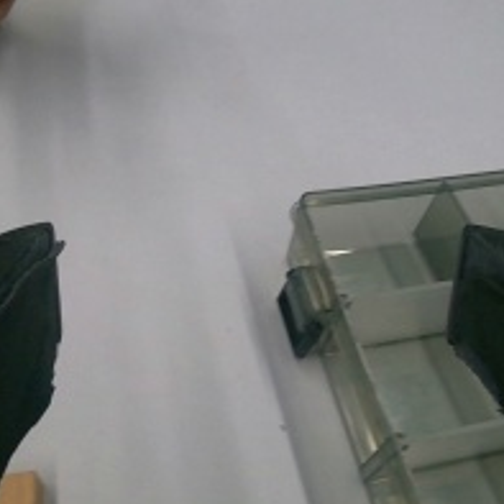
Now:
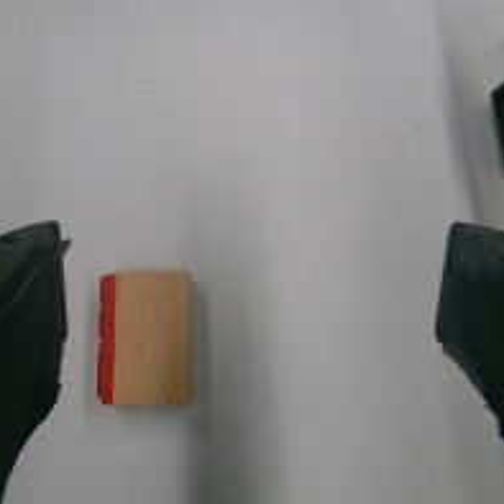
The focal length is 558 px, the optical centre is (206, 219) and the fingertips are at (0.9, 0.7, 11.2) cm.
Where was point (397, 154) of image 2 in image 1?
[212, 353]
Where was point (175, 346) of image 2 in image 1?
out of view
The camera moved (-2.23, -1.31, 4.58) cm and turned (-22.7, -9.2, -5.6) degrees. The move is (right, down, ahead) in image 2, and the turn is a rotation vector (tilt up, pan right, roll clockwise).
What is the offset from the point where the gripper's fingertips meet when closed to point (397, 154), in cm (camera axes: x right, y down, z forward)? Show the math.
Same point in image 1: (212, 353)
Lens distortion: small
Without the rotation = (212, 353) rotated by (22.7, 9.2, 5.6) degrees = (301, 133)
Shift in x = 301 − 397 = -96 px
Pixels from centre = 301 − 206 = 95 px
Depth = (focal length × move right − pixels from centre × move ahead) ÷ shift = (558 × (-2.23) − 95 × 4.58) ÷ (-96) = (-1244.34 − 435.1) ÷ (-96) = -1679.44 ÷ (-96) = 17.5 cm
Right of the camera = (x − centre x) × depth ÷ focal length = (397 − 206) × 17.5 ÷ 558 = 6.0 cm
Down from the camera = (y − centre y) × depth ÷ focal length = (154 − 219) × 17.5 ÷ 558 = -2.0 cm
From the fingertips = (right, down, depth) − fingertips = (6.0, -2.0, 17.5) − (0.9, 0.7, 11.2) = (5.1, -2.7, 6.3) cm
Is that point where the fingertips would close? no
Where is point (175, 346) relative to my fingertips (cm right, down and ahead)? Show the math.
Same point in image 1: out of view, so can't triangulate
Depth ≈ 14.7 cm
Right of the camera = (x − centre x) × depth ÷ focal length = (175 − 206) × 14.7 ÷ 558 = -0.8 cm
Down from the camera = (y − centre y) × depth ÷ focal length = (346 − 219) × 14.7 ÷ 558 = 3.3 cm
From the fingertips = (right, down, depth) − fingertips = (-0.8, 3.3, 14.7) − (0.9, 0.7, 11.2) = (-1.7, 2.6, 3.5) cm
Is that point where the fingertips would close? no
